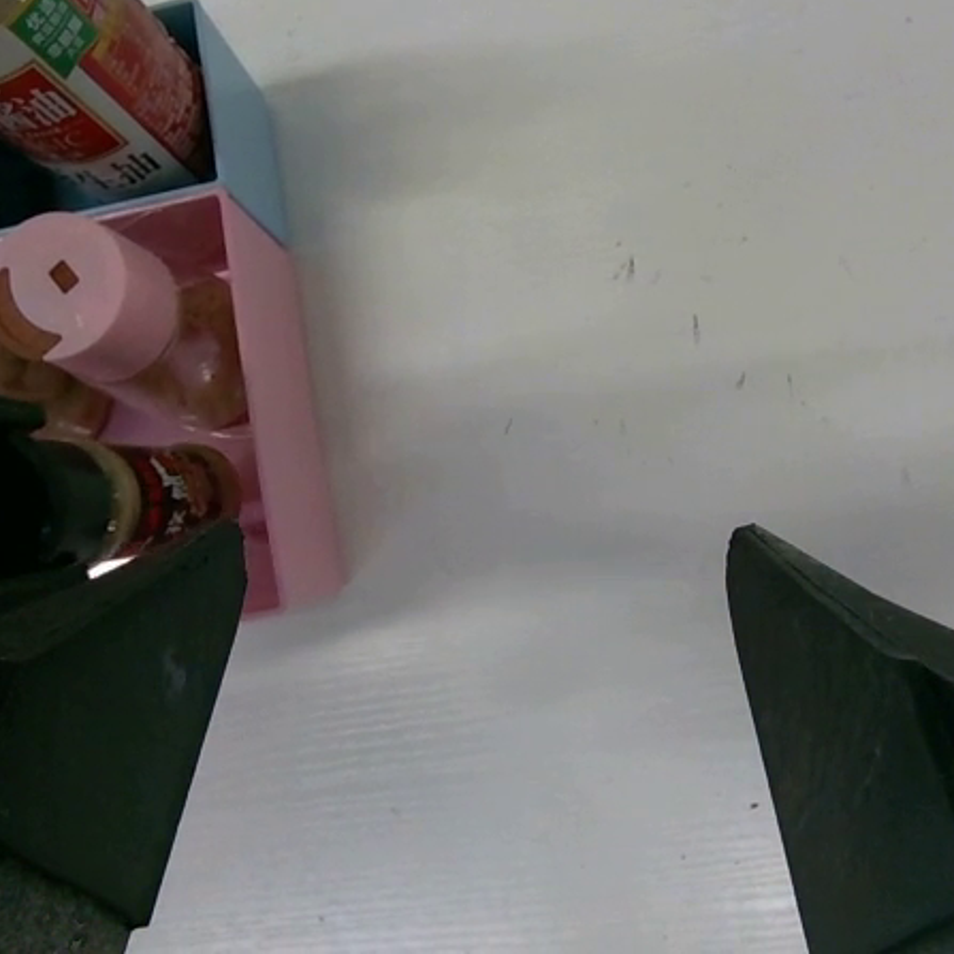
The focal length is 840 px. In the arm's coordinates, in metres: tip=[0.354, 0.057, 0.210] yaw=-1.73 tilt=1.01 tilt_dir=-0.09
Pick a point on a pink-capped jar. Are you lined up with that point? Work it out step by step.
Pink-capped jar: at (80, 301)
Spot straight below the gripper: (550, 549)
Gap right in the image: about -0.134 m
Gap up in the image: about 0.072 m
Image right, in the arm's axes = (cos(yaw), sin(yaw)) = (cos(-1.73), sin(-1.73)) = (-0.159, -0.987)
Image up, in the arm's axes = (-sin(yaw), cos(yaw)) = (0.987, -0.159)
Move = gap right * image right + gap up * image up = -0.134 * (-0.159, -0.987) + 0.072 * (0.987, -0.159) = (0.092, 0.121) m
New position = tip + move = (0.354, 0.057) + (0.092, 0.121) = (0.446, 0.178) m
Distance to move = sqrt(0.092^2 + 0.121^2) = 0.152 m
Lined up (within 0.02 m)? 0.152 >= 0.02, so no
